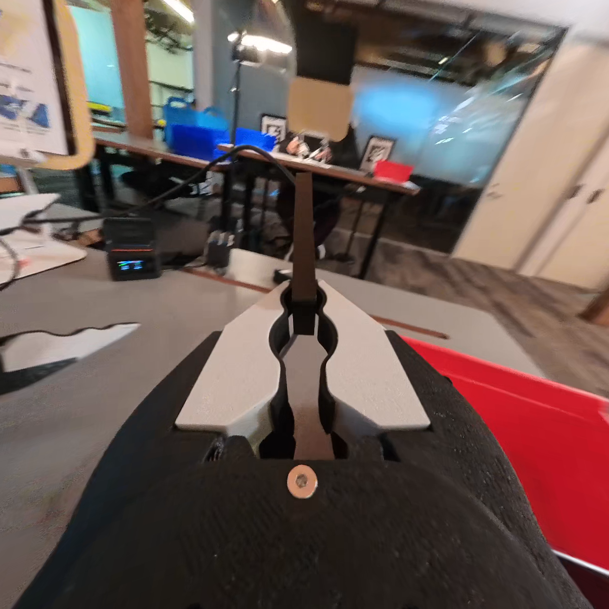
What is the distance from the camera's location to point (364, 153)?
7.650ft

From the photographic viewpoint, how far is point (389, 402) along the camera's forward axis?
6.9 centimetres

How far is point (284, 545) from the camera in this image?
0.139ft

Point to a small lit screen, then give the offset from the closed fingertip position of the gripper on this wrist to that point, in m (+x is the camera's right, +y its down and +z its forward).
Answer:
[132, 253], offset (-0.283, -0.070, 0.266)

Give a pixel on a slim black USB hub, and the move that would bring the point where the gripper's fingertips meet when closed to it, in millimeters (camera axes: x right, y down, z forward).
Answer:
(303, 230), offset (0, -26, -18)

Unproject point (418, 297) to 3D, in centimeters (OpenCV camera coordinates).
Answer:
(27.4, -1.8, 61.3)

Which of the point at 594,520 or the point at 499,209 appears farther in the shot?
the point at 499,209

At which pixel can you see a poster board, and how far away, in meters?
(29,82), 0.356 meters

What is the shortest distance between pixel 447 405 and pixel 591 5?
4.55 meters

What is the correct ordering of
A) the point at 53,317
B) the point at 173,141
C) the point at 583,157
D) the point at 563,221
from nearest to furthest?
the point at 53,317, the point at 173,141, the point at 583,157, the point at 563,221

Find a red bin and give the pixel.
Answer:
[494, 412]

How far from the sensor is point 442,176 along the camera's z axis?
3344mm

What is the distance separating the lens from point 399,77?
2952mm

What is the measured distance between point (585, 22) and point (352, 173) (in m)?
3.26

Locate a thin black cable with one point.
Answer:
[208,167]

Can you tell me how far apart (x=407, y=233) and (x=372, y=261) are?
1237 millimetres

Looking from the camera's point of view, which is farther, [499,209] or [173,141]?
[499,209]

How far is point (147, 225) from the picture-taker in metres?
0.45

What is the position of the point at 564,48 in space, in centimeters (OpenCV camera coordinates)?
(264.5, -260.3, 259.6)

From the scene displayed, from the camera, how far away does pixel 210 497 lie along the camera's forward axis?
48mm

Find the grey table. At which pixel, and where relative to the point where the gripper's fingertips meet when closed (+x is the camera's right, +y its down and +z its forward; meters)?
(165, 313), offset (-0.210, 0.026, 0.232)

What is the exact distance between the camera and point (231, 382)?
76 millimetres

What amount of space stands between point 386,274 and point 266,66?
195.6 centimetres
